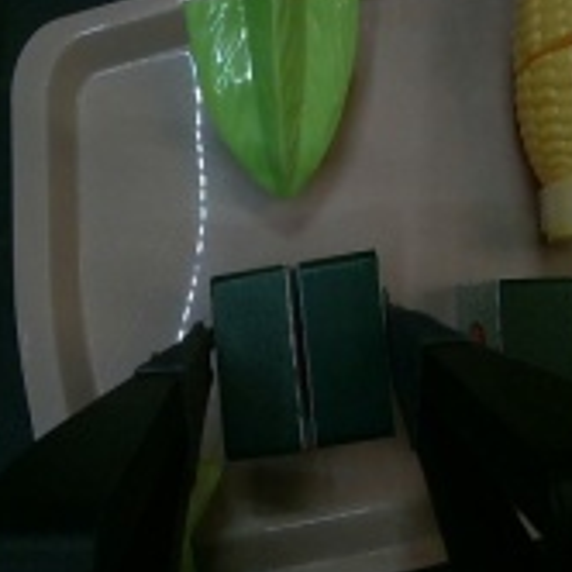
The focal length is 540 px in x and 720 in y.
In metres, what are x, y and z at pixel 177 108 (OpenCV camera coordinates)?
(-0.036, -0.044, 0.177)

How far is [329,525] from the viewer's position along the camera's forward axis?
171 millimetres

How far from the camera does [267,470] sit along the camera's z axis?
0.173 meters

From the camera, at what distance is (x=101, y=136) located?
17.9 cm

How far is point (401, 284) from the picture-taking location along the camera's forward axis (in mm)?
172

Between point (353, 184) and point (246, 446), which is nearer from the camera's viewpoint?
point (246, 446)

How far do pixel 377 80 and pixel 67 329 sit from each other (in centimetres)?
11.6

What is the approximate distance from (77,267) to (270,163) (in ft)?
0.235

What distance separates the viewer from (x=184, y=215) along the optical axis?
177 mm

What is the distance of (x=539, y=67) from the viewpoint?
0.148 m

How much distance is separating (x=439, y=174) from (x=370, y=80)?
3.2 centimetres

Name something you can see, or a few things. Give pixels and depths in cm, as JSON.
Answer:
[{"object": "pink tray", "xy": [101, 156], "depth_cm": 17.8}]

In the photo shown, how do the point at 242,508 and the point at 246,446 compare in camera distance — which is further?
the point at 242,508

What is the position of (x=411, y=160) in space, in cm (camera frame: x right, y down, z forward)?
(4.0, -3.0, 17.3)

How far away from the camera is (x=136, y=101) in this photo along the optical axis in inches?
7.01

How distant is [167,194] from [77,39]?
47 millimetres

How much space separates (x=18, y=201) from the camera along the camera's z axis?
170 mm
